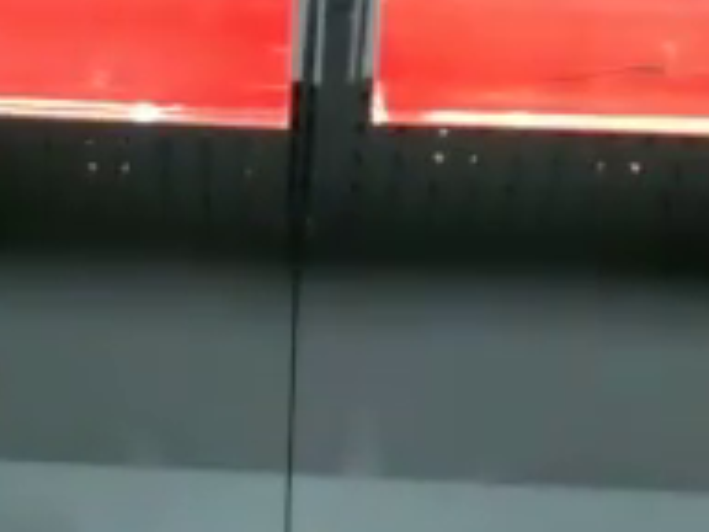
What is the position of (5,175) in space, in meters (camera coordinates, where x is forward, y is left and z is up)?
(0.746, 0.221, 0.057)

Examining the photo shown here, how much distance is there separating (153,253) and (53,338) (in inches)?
3.38

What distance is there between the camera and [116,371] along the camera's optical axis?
2.209 feet

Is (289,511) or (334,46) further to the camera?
(289,511)

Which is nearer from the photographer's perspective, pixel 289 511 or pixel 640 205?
pixel 289 511

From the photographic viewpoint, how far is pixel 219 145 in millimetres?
718

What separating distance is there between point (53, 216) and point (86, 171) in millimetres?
37

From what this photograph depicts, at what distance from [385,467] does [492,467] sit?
58 millimetres

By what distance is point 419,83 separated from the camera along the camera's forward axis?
283 mm

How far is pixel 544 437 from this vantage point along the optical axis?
2.195 feet

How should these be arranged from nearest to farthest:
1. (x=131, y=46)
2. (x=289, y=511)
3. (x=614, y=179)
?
(x=131, y=46) < (x=289, y=511) < (x=614, y=179)

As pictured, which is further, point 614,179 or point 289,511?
point 614,179

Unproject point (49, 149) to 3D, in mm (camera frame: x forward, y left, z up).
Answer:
(725, 186, 70)

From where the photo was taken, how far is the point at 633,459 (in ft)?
2.179

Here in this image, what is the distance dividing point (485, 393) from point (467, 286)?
0.256ft

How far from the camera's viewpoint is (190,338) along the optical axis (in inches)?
27.28

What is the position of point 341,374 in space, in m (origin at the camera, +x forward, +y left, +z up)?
(0.685, 0.009, -0.063)

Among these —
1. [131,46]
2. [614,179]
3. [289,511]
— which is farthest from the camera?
[614,179]

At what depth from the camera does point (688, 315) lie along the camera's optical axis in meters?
0.734

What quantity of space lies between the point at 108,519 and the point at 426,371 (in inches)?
7.84

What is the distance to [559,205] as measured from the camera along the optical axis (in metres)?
0.750

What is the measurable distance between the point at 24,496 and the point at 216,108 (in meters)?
0.393

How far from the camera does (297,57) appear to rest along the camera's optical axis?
28.3 centimetres
